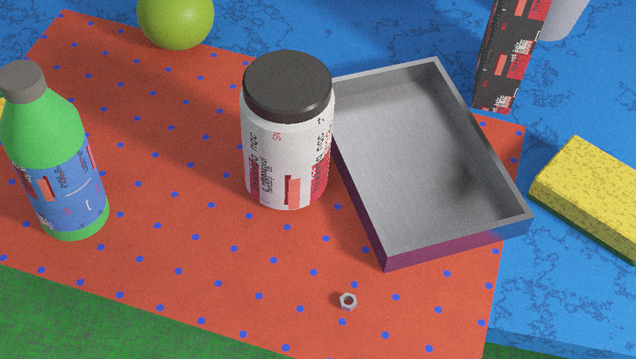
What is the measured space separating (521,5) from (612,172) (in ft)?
0.550

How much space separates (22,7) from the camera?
2.548ft

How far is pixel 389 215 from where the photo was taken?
629 mm

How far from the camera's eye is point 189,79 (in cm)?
72.2

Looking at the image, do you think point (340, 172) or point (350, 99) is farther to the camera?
point (350, 99)

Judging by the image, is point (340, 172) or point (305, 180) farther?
point (340, 172)

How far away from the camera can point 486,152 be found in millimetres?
651

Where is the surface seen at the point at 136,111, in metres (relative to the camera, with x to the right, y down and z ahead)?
(-0.176, -0.066, 0.693)

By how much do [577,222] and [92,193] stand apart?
0.411 m

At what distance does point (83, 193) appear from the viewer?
0.566 m

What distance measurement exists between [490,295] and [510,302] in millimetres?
16

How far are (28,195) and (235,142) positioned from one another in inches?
7.64

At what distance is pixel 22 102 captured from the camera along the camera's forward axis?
0.487 m

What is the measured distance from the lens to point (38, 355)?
1.421 meters

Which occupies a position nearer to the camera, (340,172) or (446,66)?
(340,172)

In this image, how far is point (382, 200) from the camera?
638mm

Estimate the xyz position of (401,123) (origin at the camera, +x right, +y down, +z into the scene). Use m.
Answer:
(0.081, -0.055, 0.695)
